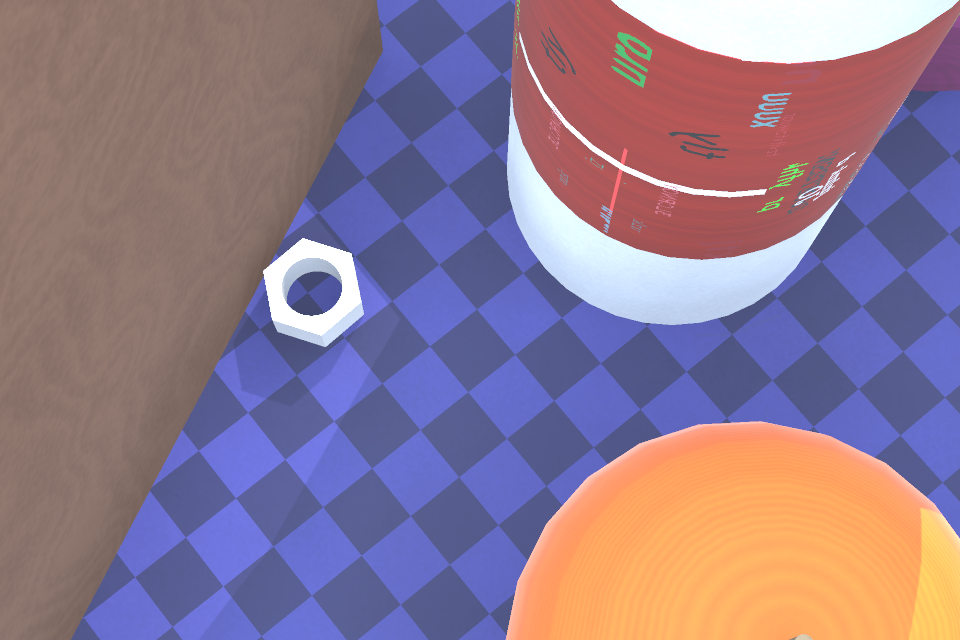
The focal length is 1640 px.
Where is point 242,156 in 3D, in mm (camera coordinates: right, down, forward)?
(-37, -26, 257)

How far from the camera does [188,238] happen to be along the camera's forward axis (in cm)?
24.9

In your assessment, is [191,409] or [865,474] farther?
[191,409]

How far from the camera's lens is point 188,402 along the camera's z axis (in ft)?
0.953

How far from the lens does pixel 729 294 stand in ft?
0.936

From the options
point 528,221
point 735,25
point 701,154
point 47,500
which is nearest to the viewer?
point 735,25

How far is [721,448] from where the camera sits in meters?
0.237

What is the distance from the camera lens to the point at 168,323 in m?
0.259

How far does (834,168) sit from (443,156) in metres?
0.095

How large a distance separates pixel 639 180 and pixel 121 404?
0.285 feet

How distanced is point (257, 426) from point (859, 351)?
0.110 m

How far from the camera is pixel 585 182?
24.7cm

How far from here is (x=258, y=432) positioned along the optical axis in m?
0.294

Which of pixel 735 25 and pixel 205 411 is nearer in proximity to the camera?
pixel 735 25

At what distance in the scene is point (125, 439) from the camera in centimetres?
26.4

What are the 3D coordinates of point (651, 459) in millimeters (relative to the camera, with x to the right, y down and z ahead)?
(25, 20, 241)

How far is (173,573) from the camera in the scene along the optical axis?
0.944ft

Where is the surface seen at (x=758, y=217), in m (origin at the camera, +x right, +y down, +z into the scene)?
(0.041, -0.015, 0.243)

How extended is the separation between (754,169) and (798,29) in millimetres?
44

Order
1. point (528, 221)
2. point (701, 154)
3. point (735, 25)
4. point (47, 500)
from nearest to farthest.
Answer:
point (735, 25) < point (701, 154) < point (47, 500) < point (528, 221)

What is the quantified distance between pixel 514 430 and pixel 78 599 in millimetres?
81

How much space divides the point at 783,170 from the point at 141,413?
0.363 feet

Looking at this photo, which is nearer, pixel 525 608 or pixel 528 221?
pixel 525 608
